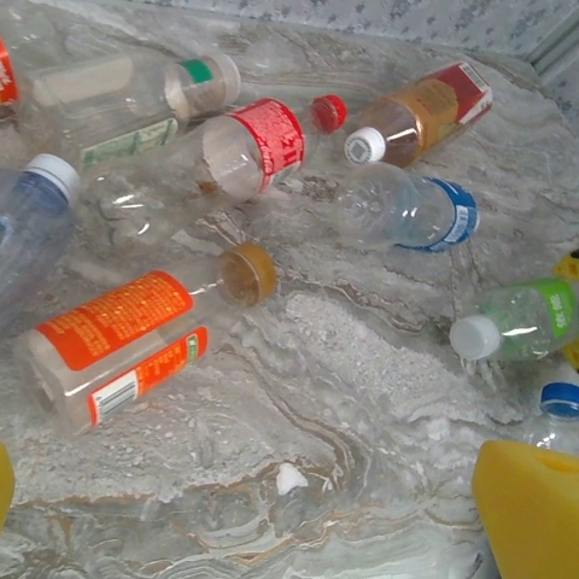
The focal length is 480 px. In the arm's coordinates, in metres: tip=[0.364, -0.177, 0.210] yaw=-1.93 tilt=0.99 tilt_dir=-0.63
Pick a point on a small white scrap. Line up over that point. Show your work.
Small white scrap: at (290, 479)
Spot straight below the gripper: (109, 513)
Error right in the picture: about 0.109 m
Error up in the picture: about 0.022 m
Picture right, in the arm's axes = (cos(yaw), sin(yaw)) = (cos(-1.93), sin(-1.93)) = (-0.352, -0.936)
Picture up, in the arm's axes = (-sin(yaw), cos(yaw)) = (0.936, -0.352)
Move = error right * picture right + error up * picture up = 0.109 * (-0.352, -0.936) + 0.022 * (0.936, -0.352) = (-0.018, -0.110) m
Goal = tip + move = (0.364, -0.177) + (-0.018, -0.110) = (0.346, -0.287) m
Distance to move = sqrt((-0.018)^2 + (-0.110)^2) = 0.111 m
Already lined up (within 0.02 m)? 0.111 >= 0.02, so no
